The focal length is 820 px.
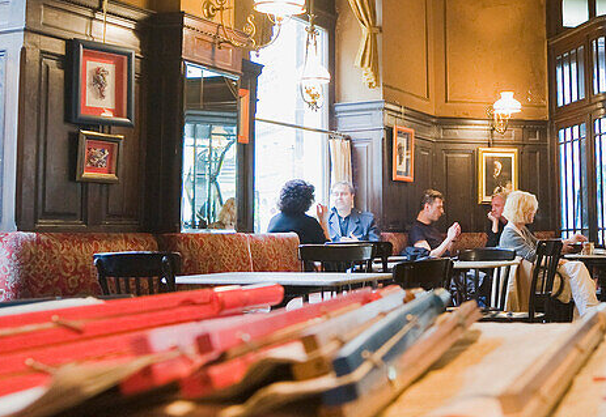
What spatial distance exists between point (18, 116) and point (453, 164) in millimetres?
6053

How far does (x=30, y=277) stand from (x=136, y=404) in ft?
14.5

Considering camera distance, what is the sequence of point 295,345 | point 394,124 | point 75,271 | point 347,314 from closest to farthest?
point 295,345 → point 347,314 → point 75,271 → point 394,124

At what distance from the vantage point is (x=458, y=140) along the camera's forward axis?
10093 mm

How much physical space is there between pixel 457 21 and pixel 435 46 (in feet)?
1.65

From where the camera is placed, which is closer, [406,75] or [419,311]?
[419,311]

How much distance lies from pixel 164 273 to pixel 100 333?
3219mm

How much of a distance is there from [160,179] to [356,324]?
17.4 ft

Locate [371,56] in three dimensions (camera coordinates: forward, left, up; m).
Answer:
(8.85, -0.76, 1.67)

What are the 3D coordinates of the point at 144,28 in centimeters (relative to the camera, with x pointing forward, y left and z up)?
(617, 116, 135)

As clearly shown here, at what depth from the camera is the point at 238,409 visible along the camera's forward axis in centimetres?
62

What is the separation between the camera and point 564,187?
10.2m

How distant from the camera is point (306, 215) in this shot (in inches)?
281

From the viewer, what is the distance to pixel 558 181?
10.2 m

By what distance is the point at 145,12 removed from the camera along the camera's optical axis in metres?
6.18

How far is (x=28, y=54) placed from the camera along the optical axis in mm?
5289

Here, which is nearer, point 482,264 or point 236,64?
point 482,264

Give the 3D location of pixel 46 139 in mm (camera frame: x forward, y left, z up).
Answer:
(5428, 1626, 455)

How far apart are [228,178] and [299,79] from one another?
2.18 metres

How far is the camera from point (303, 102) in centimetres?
875

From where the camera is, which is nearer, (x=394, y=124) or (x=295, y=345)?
(x=295, y=345)

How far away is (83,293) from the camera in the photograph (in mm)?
5237

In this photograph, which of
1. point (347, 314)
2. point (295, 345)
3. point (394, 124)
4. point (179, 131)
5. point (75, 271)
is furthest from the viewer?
point (394, 124)
